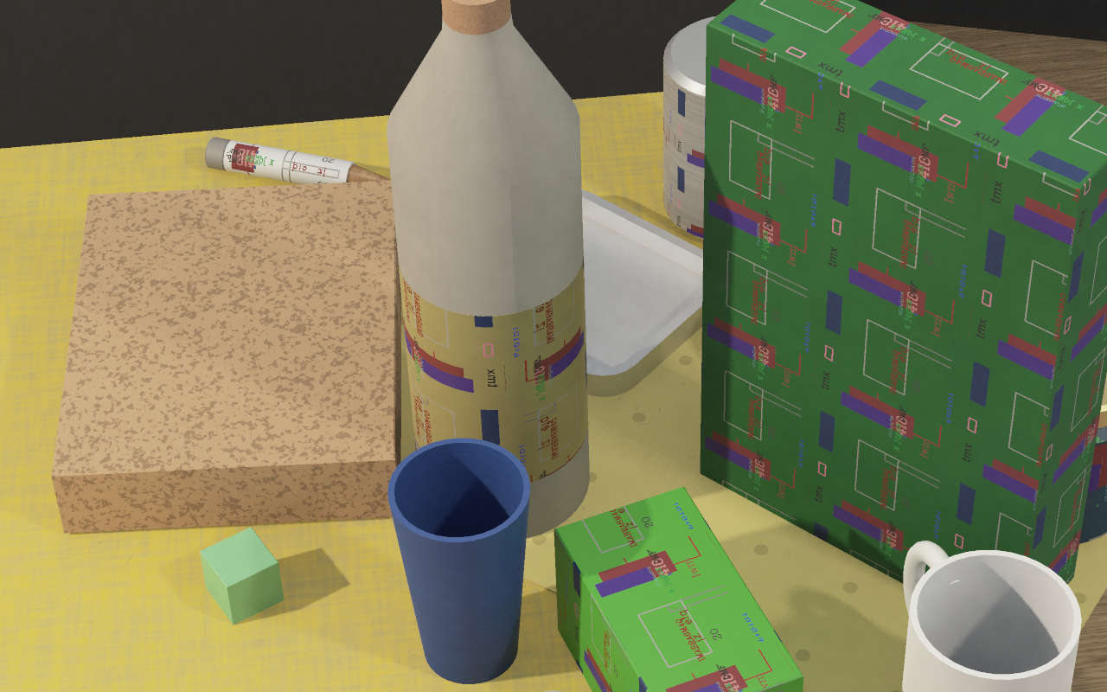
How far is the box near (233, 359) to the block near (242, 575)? approximately 0.4 feet
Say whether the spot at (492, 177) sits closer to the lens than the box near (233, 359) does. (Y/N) Y
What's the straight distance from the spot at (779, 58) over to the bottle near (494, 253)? approximately 0.5 feet
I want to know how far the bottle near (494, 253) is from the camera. approximately 4.0 feet
